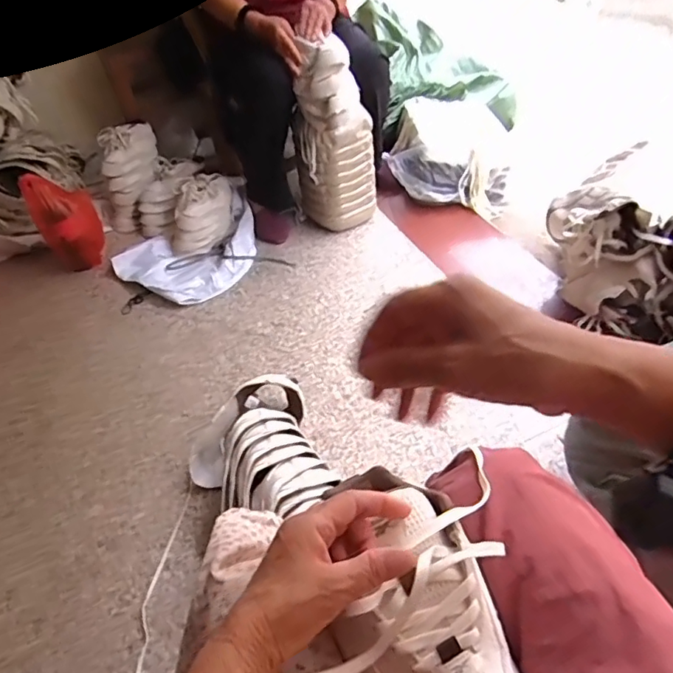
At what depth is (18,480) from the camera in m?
1.01

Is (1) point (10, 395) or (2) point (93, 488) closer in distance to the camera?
(2) point (93, 488)

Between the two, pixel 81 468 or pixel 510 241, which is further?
pixel 510 241

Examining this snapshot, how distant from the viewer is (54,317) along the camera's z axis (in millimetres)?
1390

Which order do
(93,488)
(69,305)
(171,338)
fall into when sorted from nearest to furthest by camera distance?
1. (93,488)
2. (171,338)
3. (69,305)

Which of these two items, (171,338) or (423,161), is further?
(423,161)

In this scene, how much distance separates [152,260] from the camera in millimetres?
1460

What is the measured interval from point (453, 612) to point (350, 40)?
1343 millimetres

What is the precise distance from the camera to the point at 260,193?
158.2 centimetres

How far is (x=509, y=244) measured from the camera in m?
1.33

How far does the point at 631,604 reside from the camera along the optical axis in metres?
0.37

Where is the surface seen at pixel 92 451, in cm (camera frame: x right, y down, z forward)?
(-48.4, 22.8, 107.0)

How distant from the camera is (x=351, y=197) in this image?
146.1 centimetres

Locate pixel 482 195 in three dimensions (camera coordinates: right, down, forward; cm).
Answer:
(40.6, -39.0, 149.5)

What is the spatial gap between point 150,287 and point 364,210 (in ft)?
2.00

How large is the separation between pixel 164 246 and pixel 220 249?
0.581ft

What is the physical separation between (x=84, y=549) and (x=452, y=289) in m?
0.88

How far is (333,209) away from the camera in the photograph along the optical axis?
4.734 feet

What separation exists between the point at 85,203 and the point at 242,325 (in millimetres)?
578

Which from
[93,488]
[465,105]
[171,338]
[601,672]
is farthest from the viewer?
[465,105]

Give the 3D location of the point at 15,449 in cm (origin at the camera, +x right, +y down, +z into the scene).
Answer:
(-64.0, 22.6, 107.5)

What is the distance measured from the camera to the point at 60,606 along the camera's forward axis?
0.84 metres

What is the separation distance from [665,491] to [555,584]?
185 mm
